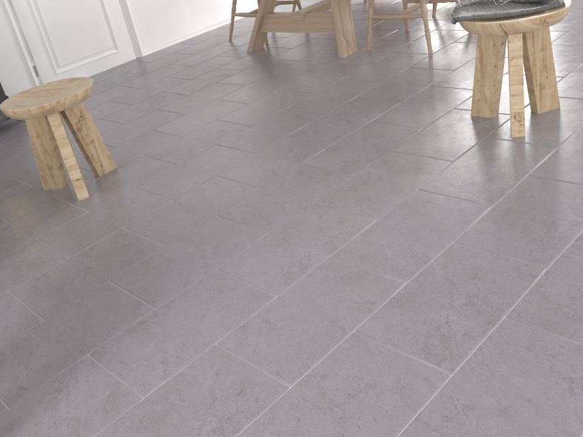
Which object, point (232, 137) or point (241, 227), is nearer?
point (241, 227)

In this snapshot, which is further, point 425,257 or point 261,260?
point 261,260

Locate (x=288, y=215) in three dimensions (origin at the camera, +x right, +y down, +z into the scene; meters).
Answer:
(-0.01, -0.01, 2.35)

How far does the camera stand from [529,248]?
74.2 inches

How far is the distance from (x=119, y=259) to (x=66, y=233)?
0.42 m

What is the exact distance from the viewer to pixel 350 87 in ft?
11.6

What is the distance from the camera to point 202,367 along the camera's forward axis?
169cm

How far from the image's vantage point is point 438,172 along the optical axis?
2.43 metres

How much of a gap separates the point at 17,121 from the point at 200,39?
1.94 meters

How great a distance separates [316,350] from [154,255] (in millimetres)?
866

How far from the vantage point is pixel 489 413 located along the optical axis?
1.38 meters

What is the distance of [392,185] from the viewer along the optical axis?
2.41 meters

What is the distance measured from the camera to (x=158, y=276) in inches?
84.3

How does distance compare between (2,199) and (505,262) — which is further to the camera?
(2,199)

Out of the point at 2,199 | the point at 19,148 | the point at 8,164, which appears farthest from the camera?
the point at 19,148

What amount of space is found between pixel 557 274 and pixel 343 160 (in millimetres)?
1140

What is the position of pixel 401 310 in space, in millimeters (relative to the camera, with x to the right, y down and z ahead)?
(305, 258, 1743)

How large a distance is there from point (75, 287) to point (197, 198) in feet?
2.19

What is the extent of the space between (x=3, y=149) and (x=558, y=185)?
3.18 meters

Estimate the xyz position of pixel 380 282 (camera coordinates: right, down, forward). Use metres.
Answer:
(0.27, 0.19, 1.88)

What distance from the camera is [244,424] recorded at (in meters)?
1.49

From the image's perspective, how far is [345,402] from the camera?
4.88 feet

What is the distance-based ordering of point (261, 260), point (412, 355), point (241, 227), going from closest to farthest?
point (412, 355)
point (261, 260)
point (241, 227)
